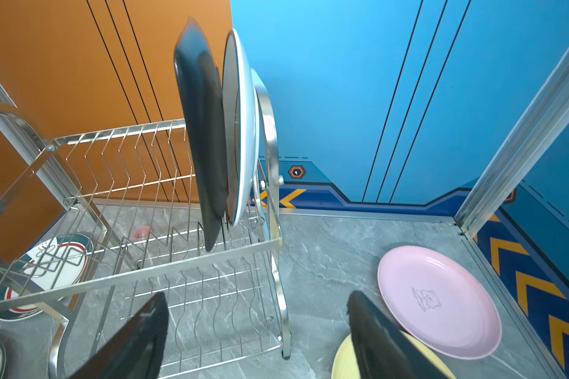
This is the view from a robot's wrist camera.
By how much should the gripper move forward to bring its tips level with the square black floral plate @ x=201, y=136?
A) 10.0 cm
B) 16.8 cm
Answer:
A
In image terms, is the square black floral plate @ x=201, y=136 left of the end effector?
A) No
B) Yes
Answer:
B
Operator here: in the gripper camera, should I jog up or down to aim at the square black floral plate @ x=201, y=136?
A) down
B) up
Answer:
B
